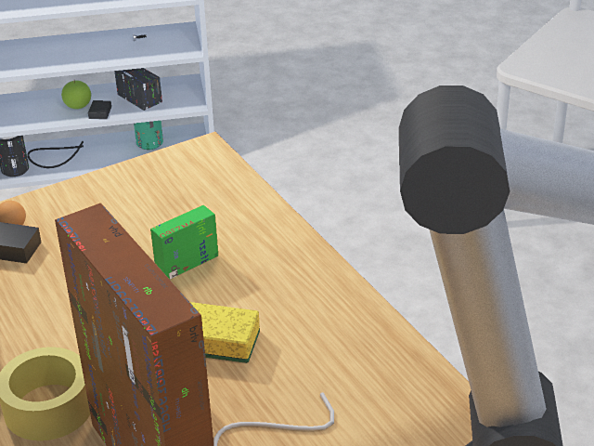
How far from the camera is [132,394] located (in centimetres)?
115.0

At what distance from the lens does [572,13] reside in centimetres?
299.9

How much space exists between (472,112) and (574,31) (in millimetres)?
2047

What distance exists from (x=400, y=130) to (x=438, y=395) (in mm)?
450

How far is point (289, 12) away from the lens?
405.5cm

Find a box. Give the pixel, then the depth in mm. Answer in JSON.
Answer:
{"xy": [185, 242], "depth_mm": 1541}

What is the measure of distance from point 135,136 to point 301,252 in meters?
1.830

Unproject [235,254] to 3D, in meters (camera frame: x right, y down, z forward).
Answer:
(-0.084, 0.042, 1.597)

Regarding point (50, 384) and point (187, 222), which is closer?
point (50, 384)

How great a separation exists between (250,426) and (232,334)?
0.127m

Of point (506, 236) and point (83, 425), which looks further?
point (83, 425)

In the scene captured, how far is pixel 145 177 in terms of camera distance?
1.750 meters

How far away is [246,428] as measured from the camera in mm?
1338

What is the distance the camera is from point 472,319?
1069mm

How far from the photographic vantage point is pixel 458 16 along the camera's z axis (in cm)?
400.2

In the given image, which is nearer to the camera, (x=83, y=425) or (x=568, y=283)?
(x=83, y=425)

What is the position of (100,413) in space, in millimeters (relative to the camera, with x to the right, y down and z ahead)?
(-216, 210, 1292)

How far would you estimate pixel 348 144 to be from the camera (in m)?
3.376
